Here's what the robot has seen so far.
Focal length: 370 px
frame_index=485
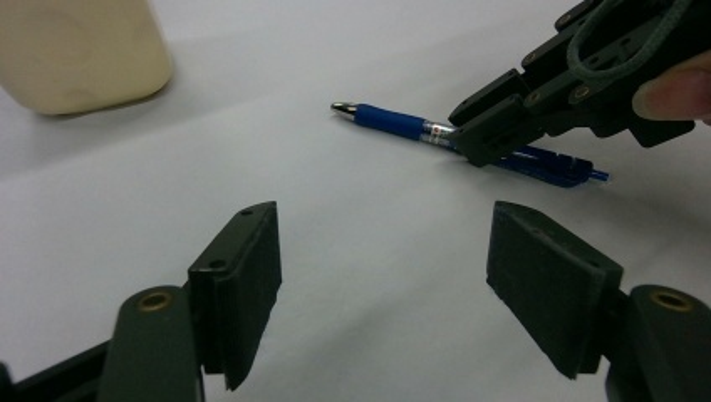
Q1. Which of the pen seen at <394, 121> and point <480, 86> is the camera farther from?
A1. Comparing how far the pen seen at <394, 121> and point <480, 86> are from the camera, the farther is point <480, 86>.

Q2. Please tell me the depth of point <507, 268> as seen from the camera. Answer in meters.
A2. The z-distance from the camera to point <507, 268> is 0.092 meters.

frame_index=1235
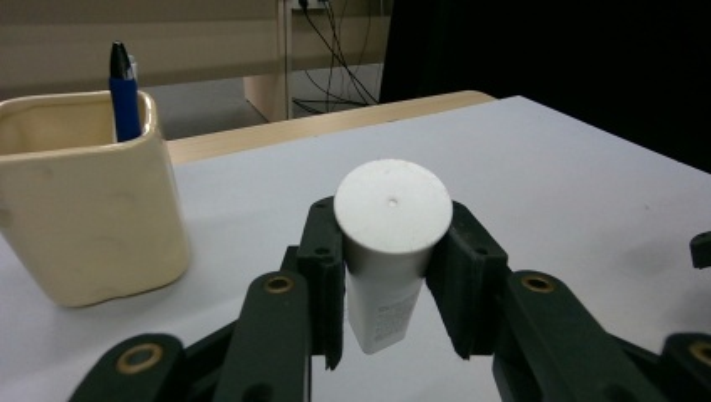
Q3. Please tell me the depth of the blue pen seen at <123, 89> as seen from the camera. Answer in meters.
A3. From the lens, the blue pen seen at <123, 89> is about 0.179 meters away.

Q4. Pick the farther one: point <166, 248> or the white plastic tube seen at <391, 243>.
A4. Comparing the white plastic tube seen at <391, 243> and point <166, 248>, the more distant object is point <166, 248>.

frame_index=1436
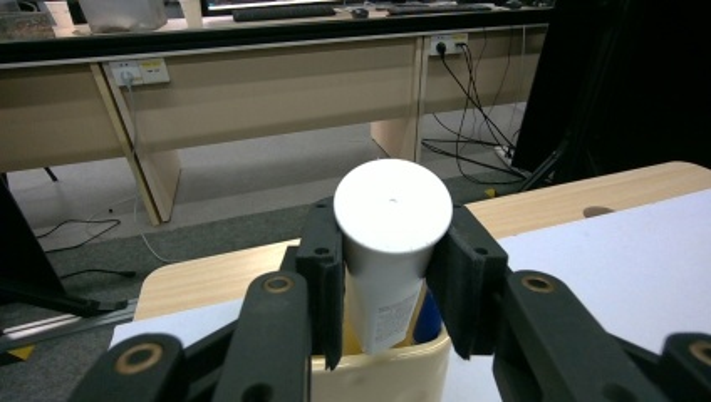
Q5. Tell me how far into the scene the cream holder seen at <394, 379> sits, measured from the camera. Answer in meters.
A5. The distance from the camera to the cream holder seen at <394, 379> is 0.164 meters.

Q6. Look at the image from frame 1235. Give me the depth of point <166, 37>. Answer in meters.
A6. In camera coordinates, point <166, 37> has a depth of 1.372 meters.

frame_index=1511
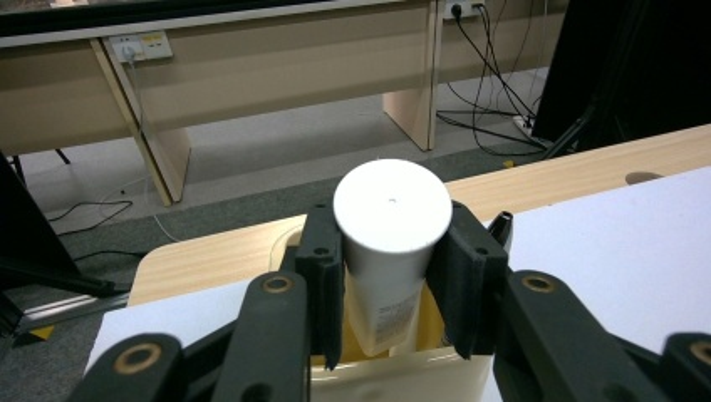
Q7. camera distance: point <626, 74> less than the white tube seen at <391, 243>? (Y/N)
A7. N

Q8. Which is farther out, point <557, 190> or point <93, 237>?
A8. Of point <557, 190> and point <93, 237>, the one with the larger depth is point <93, 237>.

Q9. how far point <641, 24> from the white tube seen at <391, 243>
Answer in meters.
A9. The segment joining point <641, 24> and the white tube seen at <391, 243> has a length of 1.389 meters.

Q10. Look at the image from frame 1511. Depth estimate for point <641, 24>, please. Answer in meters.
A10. Looking through the camera, point <641, 24> is about 1.061 meters away.

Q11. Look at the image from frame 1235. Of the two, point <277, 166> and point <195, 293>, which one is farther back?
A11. For point <277, 166> versus point <195, 293>, the deeper object is point <277, 166>.

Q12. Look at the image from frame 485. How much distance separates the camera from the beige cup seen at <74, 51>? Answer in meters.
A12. The range from the camera to the beige cup seen at <74, 51> is 0.183 meters.

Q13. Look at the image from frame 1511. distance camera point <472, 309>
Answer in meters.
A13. The range from the camera to point <472, 309> is 0.077 meters.

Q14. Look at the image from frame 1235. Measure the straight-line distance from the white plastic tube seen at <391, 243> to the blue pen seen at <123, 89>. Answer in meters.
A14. The actual distance between the white plastic tube seen at <391, 243> and the blue pen seen at <123, 89> is close to 0.168 meters.

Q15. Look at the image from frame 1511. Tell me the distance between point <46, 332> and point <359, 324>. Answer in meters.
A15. In the real scene, point <46, 332> and point <359, 324> are separated by 1.385 meters, point to point.

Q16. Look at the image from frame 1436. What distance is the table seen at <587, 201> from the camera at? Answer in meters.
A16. The depth of the table seen at <587, 201> is 0.488 meters.

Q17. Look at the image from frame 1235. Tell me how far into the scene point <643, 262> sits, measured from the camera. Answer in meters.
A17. Point <643, 262> is at a depth of 0.319 meters.

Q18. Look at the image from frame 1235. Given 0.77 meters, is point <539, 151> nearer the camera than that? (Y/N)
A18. Y

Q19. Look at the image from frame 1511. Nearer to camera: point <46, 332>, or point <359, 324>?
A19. Measured from the camera, the closer of point <46, 332> and point <359, 324> is point <359, 324>.

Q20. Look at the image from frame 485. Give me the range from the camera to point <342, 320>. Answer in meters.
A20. Point <342, 320> sits 0.142 meters from the camera.

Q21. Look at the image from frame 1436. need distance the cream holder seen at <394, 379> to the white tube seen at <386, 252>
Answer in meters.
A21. A straight line from the cream holder seen at <394, 379> to the white tube seen at <386, 252> would be 0.106 meters long.

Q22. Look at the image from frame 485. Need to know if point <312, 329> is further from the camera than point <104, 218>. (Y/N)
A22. N

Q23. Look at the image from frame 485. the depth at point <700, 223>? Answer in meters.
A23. Looking through the camera, point <700, 223> is about 0.176 meters away.

